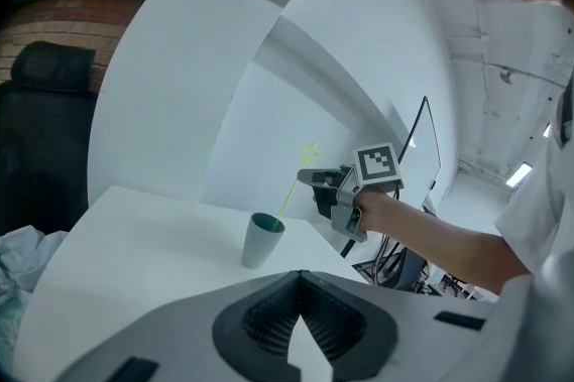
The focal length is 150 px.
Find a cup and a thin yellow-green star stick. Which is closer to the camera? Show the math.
Cup: at (265, 232), depth: about 29.1 cm
Thin yellow-green star stick: at (310, 152), depth: about 81.3 cm
Comparison: 29.1 < 81.3
Answer: cup
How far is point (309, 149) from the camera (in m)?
0.80
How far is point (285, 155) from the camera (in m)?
0.75
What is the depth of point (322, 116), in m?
0.75
